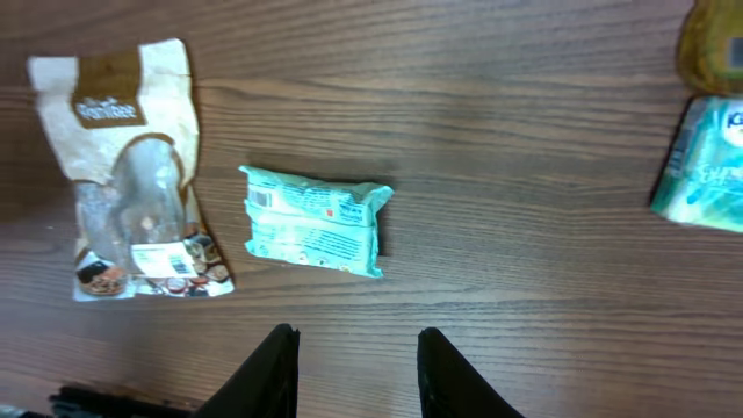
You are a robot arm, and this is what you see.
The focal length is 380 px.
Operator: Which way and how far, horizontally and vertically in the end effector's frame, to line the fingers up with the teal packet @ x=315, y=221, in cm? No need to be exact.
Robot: left 4 centimeters, down 6 centimeters
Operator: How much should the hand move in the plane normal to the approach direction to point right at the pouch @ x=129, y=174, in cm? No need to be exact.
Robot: left 21 centimeters, down 4 centimeters
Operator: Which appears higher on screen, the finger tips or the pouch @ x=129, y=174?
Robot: the pouch @ x=129, y=174
